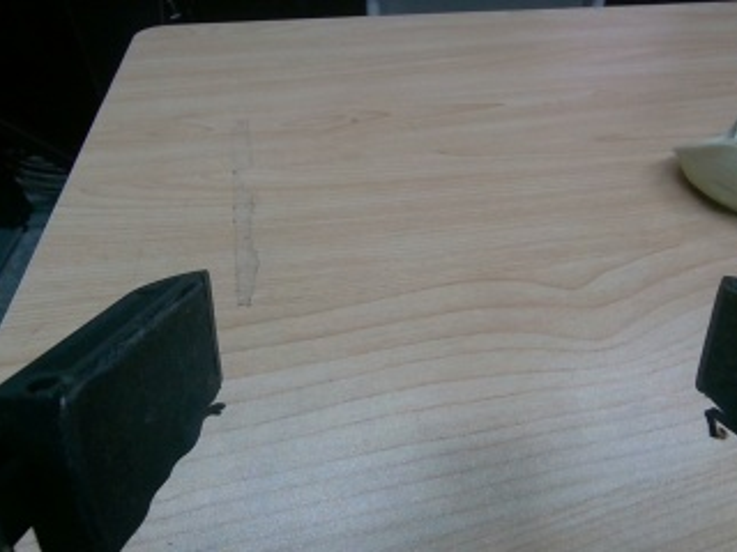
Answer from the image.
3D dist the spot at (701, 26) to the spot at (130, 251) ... 51 cm
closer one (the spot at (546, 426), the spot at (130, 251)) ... the spot at (546, 426)
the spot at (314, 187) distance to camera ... 24 cm
